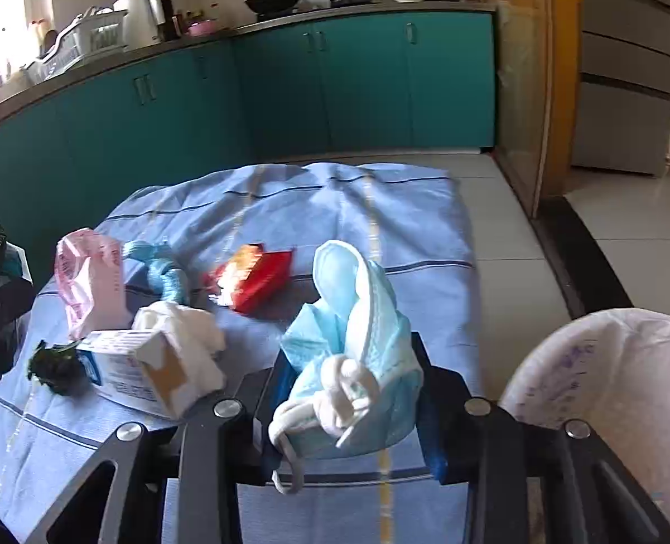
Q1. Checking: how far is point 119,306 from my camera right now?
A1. The camera is 0.253 m from point 119,306.

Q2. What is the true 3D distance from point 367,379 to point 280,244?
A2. That's roughly 0.273 m.

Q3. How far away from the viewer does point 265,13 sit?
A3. Approximately 1.421 m.

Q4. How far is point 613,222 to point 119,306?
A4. Around 1.526 m.

